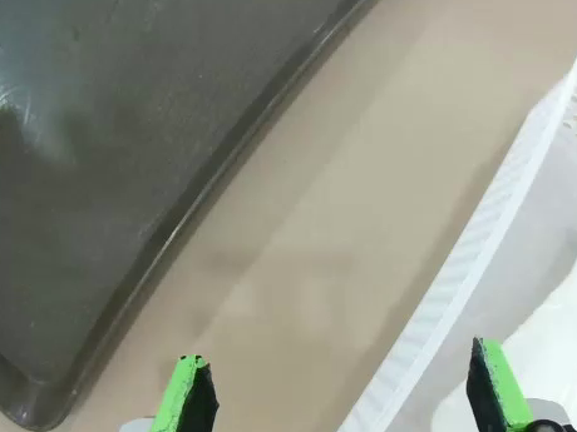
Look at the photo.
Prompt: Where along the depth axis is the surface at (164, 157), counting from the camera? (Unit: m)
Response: Approx. 0.254m.

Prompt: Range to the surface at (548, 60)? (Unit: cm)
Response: Approx. 28.1cm.

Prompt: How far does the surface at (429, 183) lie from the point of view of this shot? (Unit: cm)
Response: Approx. 26.1cm.

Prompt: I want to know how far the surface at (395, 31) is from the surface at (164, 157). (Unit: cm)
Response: Approx. 16.6cm.

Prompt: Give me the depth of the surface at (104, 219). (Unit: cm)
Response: Approx. 24.7cm.

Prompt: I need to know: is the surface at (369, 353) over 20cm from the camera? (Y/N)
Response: Y.

